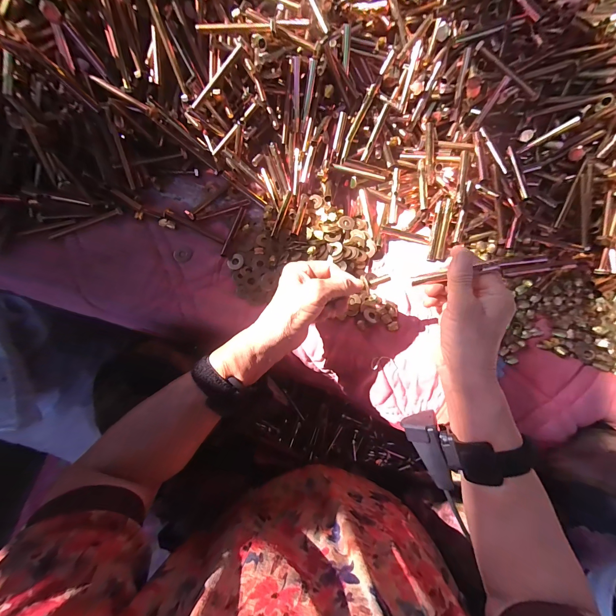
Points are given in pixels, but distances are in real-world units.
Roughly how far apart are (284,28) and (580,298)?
0.54 meters

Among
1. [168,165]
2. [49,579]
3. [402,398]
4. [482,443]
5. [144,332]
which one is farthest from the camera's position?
[168,165]

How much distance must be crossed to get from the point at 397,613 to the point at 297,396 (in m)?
0.48

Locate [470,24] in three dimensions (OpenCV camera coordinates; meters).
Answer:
(0.223, -0.388, 0.372)

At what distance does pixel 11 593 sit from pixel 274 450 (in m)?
0.28

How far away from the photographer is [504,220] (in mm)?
403

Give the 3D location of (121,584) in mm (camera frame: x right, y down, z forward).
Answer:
(-129, 191, 188)

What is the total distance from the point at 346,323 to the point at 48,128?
0.48 m

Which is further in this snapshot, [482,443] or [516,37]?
[516,37]

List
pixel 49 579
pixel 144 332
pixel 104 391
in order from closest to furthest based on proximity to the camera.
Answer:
pixel 49 579 → pixel 104 391 → pixel 144 332

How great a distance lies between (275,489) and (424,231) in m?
0.43

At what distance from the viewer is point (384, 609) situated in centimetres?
20.1

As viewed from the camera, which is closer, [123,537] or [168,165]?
[123,537]

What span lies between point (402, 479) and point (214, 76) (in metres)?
0.66

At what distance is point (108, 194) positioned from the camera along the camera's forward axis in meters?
0.39

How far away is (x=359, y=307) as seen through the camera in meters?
0.38

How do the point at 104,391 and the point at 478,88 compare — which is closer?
the point at 104,391

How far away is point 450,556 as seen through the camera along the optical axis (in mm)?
357

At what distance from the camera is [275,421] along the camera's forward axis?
0.66 m

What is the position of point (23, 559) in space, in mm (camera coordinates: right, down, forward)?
(-183, 161, 175)

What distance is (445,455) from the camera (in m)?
0.28

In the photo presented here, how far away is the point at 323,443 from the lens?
0.62 metres

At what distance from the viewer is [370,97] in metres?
0.41
